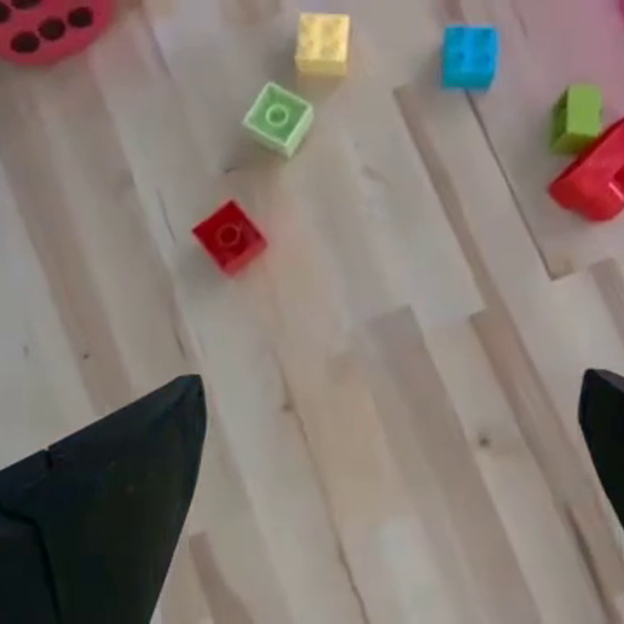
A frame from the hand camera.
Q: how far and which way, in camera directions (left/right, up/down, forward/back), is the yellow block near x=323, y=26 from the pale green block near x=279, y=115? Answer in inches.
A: right by 1.0 inches, then up by 2.3 inches, then forward by 0.2 inches
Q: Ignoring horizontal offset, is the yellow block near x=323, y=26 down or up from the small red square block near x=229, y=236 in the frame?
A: up
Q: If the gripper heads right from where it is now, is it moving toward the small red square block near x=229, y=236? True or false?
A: false
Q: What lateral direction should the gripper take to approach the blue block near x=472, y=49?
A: right
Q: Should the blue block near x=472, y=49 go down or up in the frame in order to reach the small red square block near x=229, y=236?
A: down
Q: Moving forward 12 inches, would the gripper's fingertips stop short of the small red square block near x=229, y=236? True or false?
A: false
